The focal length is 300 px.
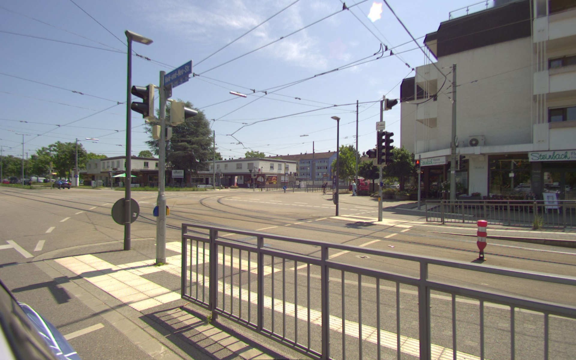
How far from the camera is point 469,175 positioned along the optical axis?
19477 millimetres

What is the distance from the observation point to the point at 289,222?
37.1 feet

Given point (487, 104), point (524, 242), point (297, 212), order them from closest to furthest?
point (524, 242) < point (297, 212) < point (487, 104)

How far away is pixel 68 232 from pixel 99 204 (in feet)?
36.8

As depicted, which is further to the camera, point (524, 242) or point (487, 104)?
point (487, 104)

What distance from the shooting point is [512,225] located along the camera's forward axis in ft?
36.8

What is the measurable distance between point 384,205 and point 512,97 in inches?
390

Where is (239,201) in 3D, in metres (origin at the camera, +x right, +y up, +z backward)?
(-3.39, -1.67, -23.16)

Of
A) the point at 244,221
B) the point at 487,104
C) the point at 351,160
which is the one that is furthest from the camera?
the point at 351,160

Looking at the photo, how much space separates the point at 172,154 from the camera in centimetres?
6145

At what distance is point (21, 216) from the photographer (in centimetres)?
1138

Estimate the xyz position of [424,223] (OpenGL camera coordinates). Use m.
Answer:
(5.31, -1.63, -11.29)

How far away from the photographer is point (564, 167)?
1666 cm

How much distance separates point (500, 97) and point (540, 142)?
3970mm

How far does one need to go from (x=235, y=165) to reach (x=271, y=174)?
9.77 m

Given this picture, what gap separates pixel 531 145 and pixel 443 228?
34.7 feet

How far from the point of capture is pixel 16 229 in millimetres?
8628

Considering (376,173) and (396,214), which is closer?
(396,214)

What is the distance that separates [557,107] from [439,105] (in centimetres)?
614

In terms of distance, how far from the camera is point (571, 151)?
15133 mm

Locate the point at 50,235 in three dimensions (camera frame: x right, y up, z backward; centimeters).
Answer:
(-586, -139, -752)

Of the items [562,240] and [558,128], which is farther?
[558,128]

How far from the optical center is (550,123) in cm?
1551
